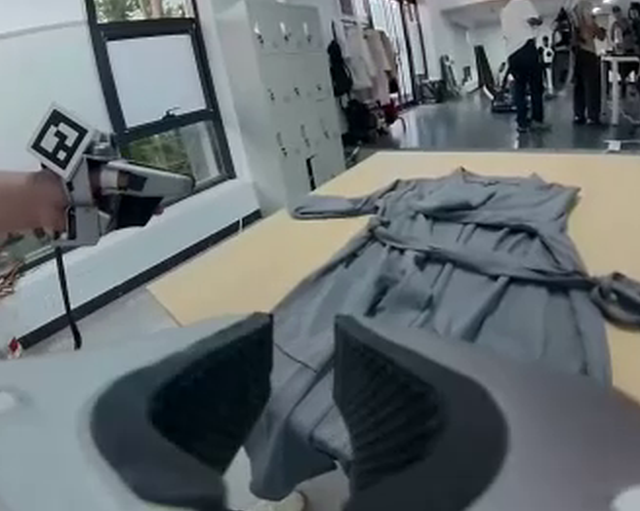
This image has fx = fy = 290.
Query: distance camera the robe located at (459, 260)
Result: 45.8 cm.
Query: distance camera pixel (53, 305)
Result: 160.0 cm.
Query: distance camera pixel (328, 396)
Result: 32.8 cm.
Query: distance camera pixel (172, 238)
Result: 218.9 cm.
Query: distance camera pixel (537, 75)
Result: 239.8 cm.
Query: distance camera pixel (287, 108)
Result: 215.4 cm.
